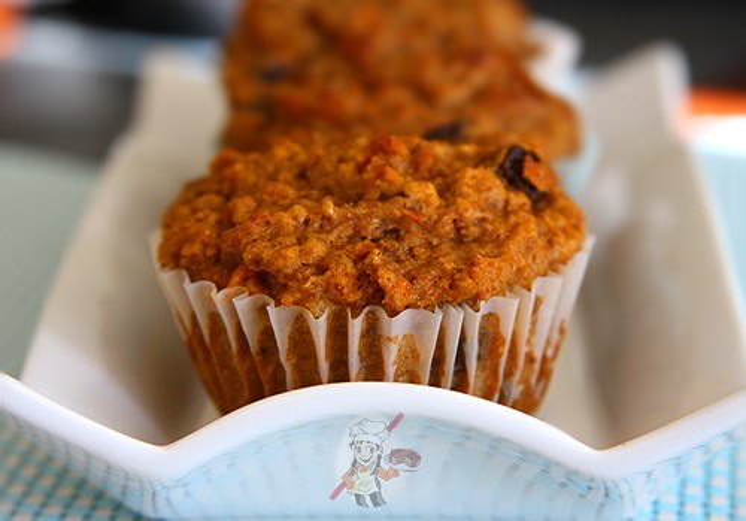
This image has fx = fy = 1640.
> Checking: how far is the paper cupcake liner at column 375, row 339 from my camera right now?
Around 10.3 inches.
